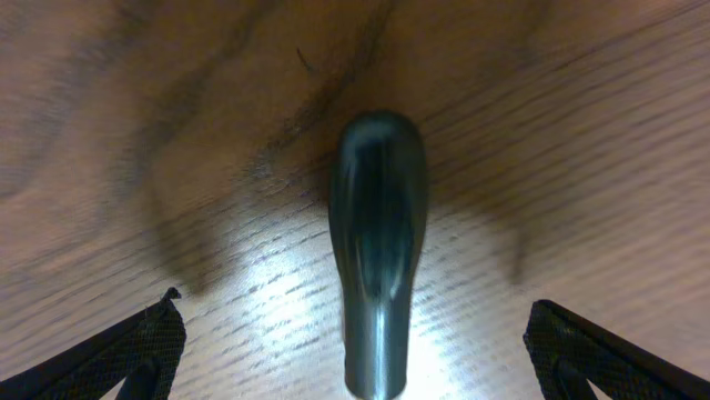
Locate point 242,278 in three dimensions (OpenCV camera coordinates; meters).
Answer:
(-0.031, 0.023, 0.104)

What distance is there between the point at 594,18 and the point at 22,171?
0.15m

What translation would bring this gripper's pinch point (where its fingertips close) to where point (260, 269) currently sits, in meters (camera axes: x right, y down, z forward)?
(-0.026, -0.015, 0.008)

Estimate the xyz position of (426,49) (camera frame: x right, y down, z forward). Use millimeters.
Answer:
(18, -35, 85)

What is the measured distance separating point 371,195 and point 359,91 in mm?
26

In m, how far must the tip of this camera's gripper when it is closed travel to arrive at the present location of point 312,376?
0.03

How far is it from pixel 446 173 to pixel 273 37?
2.13 inches

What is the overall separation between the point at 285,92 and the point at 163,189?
4.2 cm

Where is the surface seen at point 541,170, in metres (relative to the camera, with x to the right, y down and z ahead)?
(0.050, -0.007, 0.094)

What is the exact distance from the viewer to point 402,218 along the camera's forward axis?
3.22 inches

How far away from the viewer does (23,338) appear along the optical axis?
110 millimetres

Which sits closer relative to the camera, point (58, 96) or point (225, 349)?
point (58, 96)

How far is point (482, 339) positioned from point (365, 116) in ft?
0.26

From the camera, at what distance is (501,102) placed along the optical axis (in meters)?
0.09

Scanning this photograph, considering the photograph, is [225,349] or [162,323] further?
[225,349]

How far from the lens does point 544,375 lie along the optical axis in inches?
3.40

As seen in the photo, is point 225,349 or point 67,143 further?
point 225,349

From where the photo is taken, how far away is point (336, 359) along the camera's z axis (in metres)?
0.11

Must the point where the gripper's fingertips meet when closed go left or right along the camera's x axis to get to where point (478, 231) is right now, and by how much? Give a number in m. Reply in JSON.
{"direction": "right", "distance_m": 0.035}

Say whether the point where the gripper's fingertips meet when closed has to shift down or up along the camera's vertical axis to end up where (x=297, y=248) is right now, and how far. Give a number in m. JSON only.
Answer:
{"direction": "up", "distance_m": 0.021}

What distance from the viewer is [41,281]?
103mm

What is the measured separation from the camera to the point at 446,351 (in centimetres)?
11.3

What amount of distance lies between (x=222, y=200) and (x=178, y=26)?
0.04m

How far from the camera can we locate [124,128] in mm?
90

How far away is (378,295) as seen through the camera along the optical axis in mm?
85
